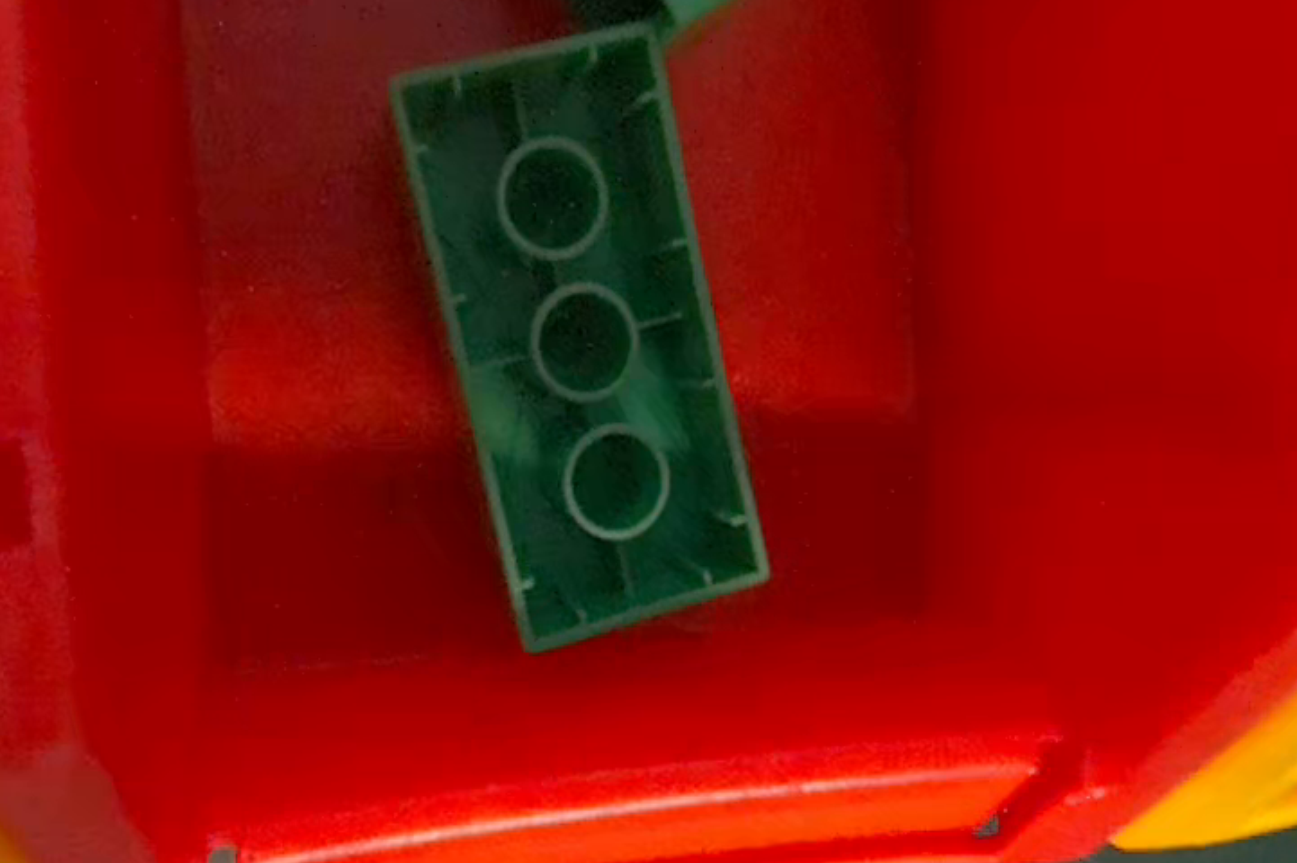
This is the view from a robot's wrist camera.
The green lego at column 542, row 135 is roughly 3.1 cm across.
